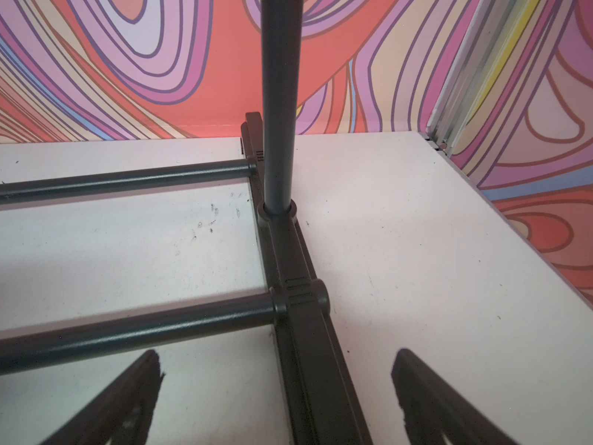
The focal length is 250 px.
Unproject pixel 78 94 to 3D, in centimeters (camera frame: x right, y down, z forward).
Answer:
(-33.1, -18.1, 34.9)

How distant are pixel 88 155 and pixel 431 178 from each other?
0.459m

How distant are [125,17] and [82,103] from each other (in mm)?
143

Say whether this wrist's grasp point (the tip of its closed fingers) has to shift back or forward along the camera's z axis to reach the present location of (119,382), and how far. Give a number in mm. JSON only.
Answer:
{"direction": "back", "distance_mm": 24}

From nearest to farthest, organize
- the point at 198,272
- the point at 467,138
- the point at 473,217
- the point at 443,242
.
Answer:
the point at 198,272
the point at 443,242
the point at 473,217
the point at 467,138

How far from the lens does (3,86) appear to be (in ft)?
1.079

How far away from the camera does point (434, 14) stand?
1.136 feet

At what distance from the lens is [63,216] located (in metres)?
0.243

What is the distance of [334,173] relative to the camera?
1.070 ft

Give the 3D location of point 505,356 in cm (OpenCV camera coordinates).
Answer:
(14.1, 8.5, 18.2)

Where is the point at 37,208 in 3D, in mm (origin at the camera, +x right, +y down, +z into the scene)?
(-281, -14, 246)

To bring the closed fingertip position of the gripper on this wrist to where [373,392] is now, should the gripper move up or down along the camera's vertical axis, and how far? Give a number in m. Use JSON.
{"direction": "down", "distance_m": 0.048}

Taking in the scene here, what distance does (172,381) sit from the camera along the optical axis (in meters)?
0.154

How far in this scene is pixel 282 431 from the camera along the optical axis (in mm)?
142

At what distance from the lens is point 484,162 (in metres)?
0.380

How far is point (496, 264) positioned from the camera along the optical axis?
0.237 meters

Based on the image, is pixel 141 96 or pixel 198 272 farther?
pixel 141 96

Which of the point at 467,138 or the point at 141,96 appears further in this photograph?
the point at 467,138

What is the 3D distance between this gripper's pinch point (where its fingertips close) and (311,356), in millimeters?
48

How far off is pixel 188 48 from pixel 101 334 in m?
0.350

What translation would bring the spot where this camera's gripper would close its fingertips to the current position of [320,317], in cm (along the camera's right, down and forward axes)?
(2.1, 0.2, 5.6)

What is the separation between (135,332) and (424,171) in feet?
1.137

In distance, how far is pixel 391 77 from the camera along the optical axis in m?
0.389

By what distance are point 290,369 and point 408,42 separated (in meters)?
0.414

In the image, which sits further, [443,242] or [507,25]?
[507,25]

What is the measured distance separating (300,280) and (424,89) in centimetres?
38.5

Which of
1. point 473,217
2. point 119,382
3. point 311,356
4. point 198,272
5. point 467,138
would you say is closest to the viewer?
point 119,382
